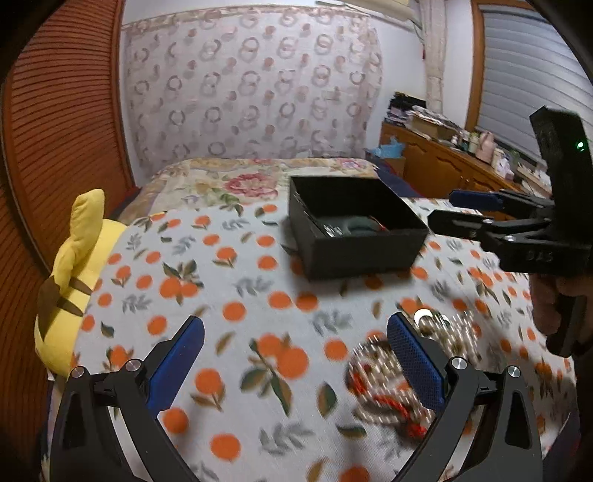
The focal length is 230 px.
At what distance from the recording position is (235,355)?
0.159 m

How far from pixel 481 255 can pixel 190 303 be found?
1.315 ft

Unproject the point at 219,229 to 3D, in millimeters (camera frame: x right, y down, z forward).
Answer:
(-98, -29, 280)

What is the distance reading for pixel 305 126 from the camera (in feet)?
6.093

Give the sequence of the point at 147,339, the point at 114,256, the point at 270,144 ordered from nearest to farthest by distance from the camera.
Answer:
the point at 147,339
the point at 114,256
the point at 270,144

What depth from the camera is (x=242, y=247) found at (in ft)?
0.840

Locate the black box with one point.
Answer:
(356, 230)

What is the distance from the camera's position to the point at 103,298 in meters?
0.179

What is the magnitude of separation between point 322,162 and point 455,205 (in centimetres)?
124.1

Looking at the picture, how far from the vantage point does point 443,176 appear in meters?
1.360

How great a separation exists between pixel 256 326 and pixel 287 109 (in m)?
2.028

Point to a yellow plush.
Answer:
(70, 274)

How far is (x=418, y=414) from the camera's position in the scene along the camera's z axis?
10.9 centimetres

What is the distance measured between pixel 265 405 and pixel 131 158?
91.78 inches

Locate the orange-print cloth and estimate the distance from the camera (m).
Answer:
[229,293], 0.205 m

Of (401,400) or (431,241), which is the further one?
(431,241)

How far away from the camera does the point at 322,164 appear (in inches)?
51.36

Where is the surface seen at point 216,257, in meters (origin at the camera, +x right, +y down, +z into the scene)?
(-0.088, 0.006, 0.241)

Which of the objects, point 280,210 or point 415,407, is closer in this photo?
point 415,407

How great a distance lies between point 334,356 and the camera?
0.164 m
